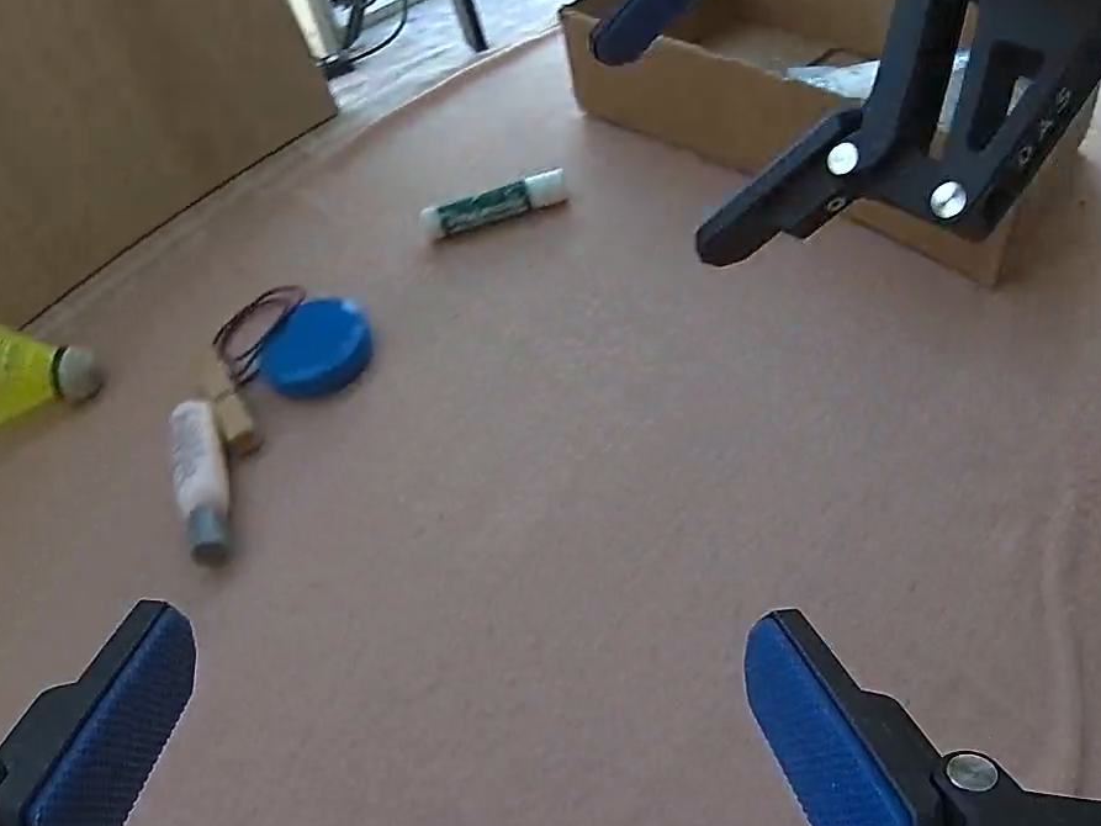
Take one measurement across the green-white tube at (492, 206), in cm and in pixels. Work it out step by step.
Actual size ≈ 7.0 cm
Edge pixels: (426, 227), (566, 184)
Size in the image = √((566 − 426)² + (227 − 184)²) = 146 px
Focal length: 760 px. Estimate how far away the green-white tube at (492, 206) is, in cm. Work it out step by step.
Depth = focal length × actual size / size in the image = 760 × 7.0 / 146 = 36.4 cm
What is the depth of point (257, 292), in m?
0.37
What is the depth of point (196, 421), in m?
0.29
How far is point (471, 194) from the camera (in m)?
0.38
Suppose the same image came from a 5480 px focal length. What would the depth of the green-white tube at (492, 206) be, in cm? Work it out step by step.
Depth = focal length × actual size / size in the image = 5480 × 7.0 / 146 = 262.7 cm
